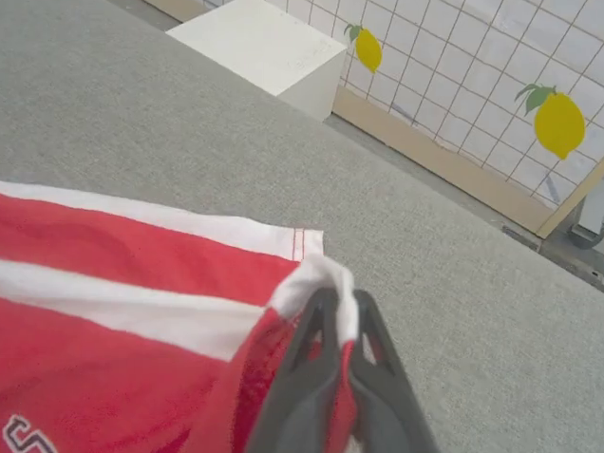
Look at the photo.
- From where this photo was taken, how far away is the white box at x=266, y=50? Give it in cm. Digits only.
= 78.3
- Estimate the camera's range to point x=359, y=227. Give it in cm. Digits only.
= 28.5
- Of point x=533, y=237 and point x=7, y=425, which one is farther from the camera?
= point x=533, y=237
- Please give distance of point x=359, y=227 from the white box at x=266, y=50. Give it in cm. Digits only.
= 58.1
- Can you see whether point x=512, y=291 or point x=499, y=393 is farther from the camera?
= point x=512, y=291
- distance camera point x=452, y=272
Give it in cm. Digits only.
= 27.6
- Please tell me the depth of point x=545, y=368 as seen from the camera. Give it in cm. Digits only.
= 24.5
